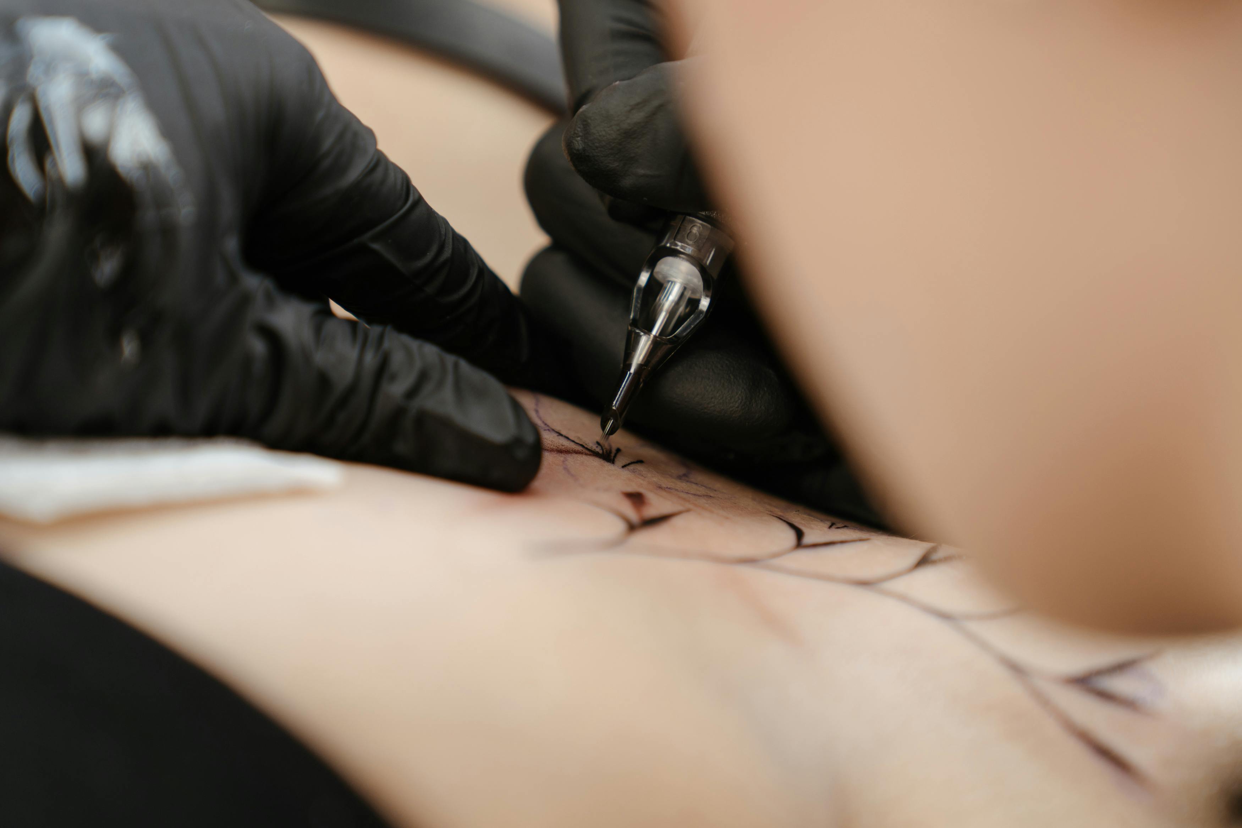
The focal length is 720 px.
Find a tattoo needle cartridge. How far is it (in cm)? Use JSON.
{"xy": [667, 303], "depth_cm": 9.1}
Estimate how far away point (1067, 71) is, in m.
0.080
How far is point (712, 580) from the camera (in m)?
0.077
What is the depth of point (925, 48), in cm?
8.3
